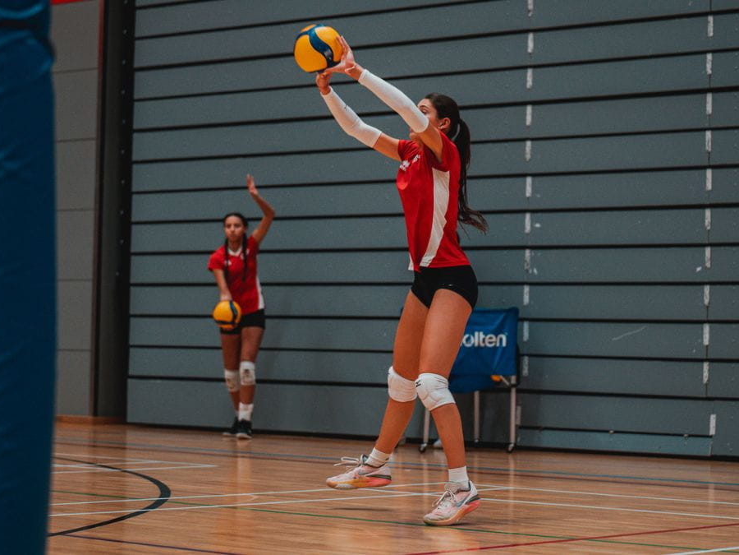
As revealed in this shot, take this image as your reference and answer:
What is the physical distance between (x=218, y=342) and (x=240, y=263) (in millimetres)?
1112

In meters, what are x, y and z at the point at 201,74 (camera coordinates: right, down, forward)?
(-1.61, -1.95, 10.84)

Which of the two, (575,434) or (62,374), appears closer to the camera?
(575,434)

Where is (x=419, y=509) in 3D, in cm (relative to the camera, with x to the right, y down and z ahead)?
(22, 103, 501)

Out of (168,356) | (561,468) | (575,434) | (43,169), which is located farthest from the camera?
(168,356)

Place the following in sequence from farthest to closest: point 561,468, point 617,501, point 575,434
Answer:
point 575,434, point 561,468, point 617,501

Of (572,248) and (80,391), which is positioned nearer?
(572,248)

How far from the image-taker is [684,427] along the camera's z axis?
27.8ft

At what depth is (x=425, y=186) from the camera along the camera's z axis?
4.80 meters

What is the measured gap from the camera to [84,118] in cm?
1112

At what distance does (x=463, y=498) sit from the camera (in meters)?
4.47

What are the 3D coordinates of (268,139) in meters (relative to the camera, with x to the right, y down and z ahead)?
(-0.93, -1.27, 10.41)

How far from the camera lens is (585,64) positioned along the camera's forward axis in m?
8.95

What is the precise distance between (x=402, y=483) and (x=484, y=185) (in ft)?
12.2

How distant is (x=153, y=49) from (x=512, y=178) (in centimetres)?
406

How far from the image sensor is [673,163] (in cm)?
859

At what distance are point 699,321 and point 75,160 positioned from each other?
621 cm

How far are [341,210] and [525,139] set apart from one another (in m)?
1.80

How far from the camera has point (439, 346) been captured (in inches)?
181

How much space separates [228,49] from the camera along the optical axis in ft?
35.2

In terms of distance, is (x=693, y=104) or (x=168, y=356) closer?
(x=693, y=104)

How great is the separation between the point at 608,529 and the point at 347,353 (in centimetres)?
569

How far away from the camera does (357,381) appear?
9790mm
